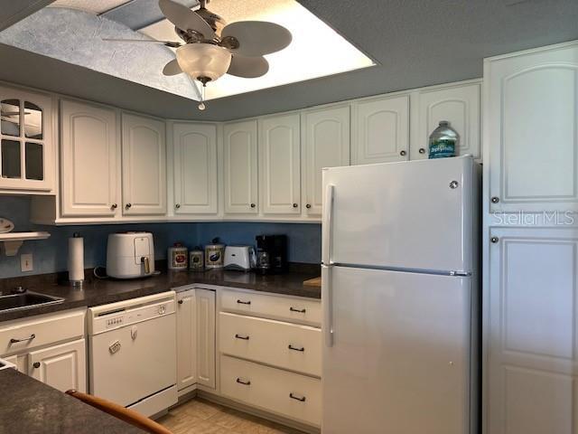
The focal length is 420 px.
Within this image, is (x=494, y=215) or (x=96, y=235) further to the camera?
(x=96, y=235)

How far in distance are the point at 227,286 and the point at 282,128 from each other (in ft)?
3.80

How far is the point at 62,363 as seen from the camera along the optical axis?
84.6 inches

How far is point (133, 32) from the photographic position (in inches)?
89.4

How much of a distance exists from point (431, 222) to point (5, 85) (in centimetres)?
231

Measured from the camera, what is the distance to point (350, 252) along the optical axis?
2.13m

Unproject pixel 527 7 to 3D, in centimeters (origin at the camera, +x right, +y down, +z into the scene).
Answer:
(86, -75, 150)

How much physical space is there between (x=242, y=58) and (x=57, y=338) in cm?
166

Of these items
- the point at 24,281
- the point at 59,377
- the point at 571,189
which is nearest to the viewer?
the point at 571,189

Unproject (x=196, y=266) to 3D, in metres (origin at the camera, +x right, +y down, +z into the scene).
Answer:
(-0.76, 0.40, 3.41)

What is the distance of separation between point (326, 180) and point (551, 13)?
46.0 inches

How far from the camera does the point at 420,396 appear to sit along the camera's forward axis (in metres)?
1.93

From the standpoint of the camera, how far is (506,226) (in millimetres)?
1892

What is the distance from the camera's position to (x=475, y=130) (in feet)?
7.33

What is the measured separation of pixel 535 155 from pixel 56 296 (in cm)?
254

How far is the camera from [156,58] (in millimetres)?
2393

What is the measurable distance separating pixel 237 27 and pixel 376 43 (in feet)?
2.30

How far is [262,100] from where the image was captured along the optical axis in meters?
2.69

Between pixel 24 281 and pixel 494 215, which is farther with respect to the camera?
pixel 24 281

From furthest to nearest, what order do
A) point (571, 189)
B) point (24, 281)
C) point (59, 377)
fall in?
point (24, 281), point (59, 377), point (571, 189)

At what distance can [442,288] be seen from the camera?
187cm

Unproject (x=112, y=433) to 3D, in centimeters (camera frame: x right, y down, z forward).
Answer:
(-36, 44, 85)

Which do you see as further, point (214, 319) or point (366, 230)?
point (214, 319)
